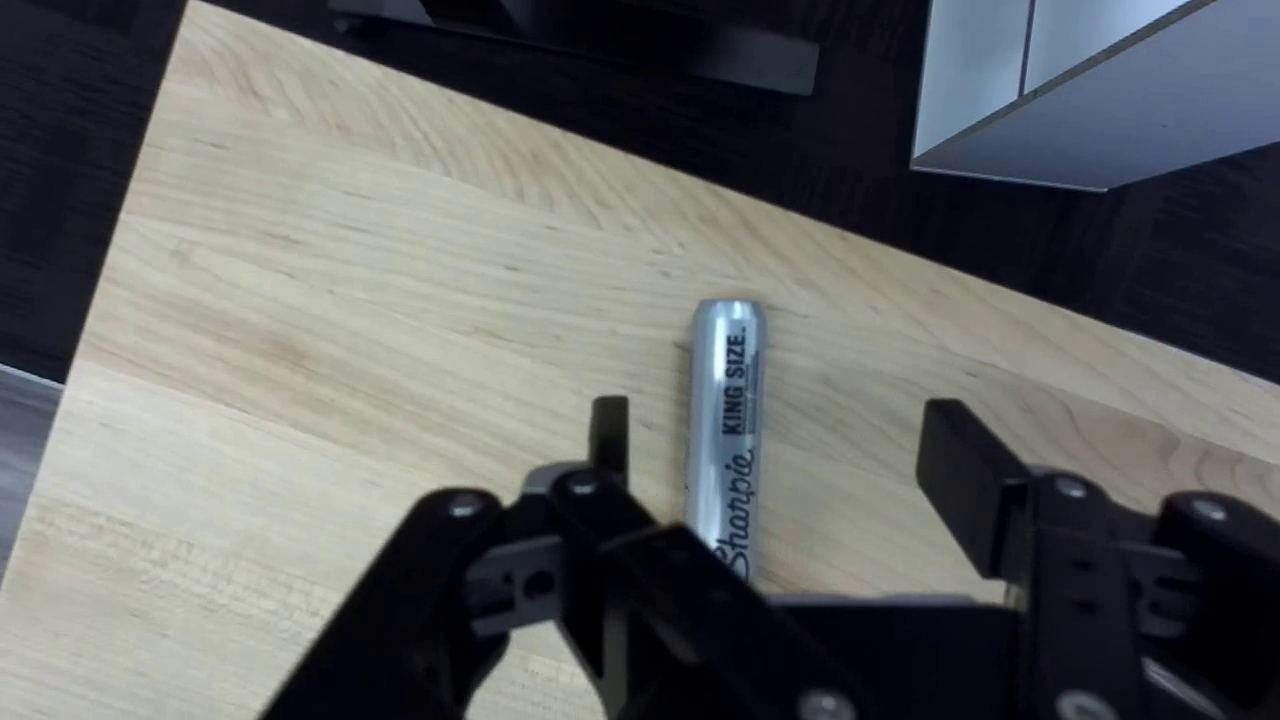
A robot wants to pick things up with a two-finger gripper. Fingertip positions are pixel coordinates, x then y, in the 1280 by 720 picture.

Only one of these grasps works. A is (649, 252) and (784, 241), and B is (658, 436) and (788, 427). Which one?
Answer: B

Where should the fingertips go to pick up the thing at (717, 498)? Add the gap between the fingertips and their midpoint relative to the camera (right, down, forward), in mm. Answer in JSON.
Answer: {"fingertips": [[650, 430], [796, 433]], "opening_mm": 43, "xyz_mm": [23, 20, 216]}

